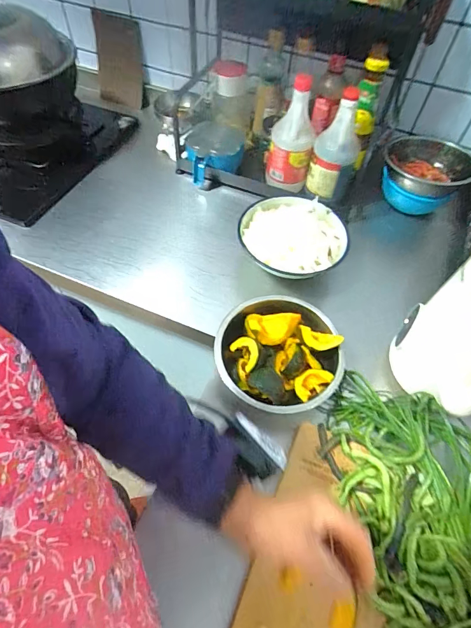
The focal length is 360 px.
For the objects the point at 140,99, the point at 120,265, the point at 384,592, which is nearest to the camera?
the point at 384,592

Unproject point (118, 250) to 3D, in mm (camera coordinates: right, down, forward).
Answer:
(-233, -126, 721)

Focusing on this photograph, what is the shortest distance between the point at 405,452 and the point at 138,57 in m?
1.17

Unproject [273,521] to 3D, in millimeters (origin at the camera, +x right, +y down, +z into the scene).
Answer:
(32, 174, 304)

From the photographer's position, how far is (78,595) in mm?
168

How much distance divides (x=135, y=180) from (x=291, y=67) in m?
0.43

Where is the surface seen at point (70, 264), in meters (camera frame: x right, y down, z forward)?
(-0.313, -0.093, 0.684)

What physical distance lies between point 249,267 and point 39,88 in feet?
1.90

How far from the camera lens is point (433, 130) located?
810 mm

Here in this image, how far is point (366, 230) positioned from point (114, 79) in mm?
838

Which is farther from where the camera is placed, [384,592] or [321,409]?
[321,409]

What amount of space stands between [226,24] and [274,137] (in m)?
0.29

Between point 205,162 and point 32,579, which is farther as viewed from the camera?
point 205,162

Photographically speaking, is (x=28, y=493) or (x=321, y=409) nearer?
(x=28, y=493)

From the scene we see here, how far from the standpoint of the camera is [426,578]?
395 mm

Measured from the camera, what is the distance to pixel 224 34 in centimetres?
82.5

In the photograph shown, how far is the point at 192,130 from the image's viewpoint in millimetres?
892

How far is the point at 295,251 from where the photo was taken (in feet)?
2.11

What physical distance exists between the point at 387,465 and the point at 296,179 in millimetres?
583

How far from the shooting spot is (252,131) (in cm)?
91.4

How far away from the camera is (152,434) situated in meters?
0.33

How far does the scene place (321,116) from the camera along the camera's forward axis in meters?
0.80

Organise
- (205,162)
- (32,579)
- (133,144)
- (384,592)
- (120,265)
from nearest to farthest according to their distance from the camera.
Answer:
1. (32,579)
2. (384,592)
3. (120,265)
4. (205,162)
5. (133,144)
